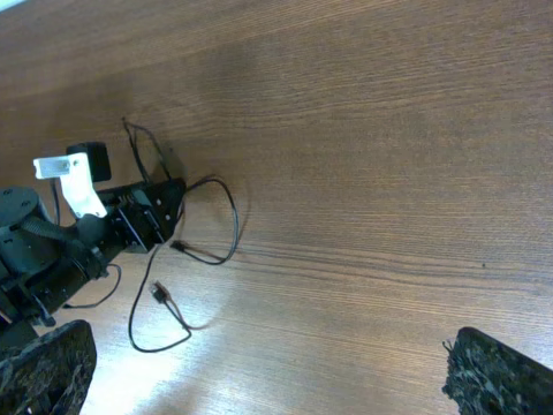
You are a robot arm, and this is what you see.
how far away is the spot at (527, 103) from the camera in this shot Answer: About 31.7 cm.
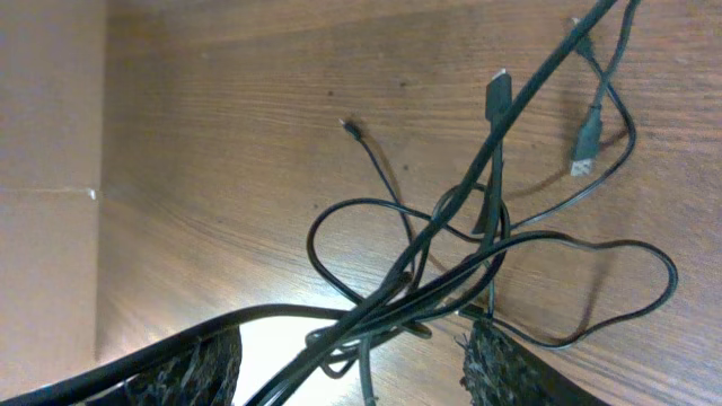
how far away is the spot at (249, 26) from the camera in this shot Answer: About 45.8 cm.
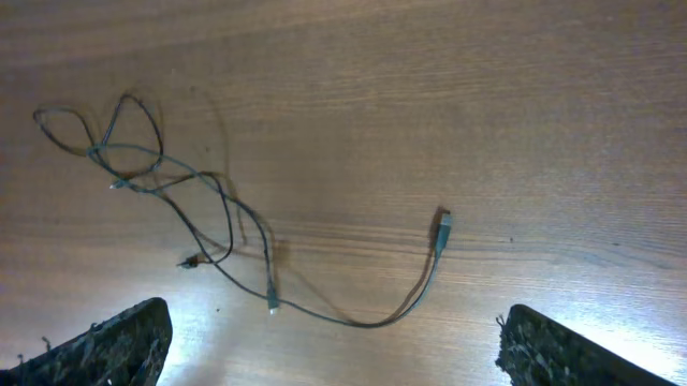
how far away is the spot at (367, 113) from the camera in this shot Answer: About 39.7 cm.
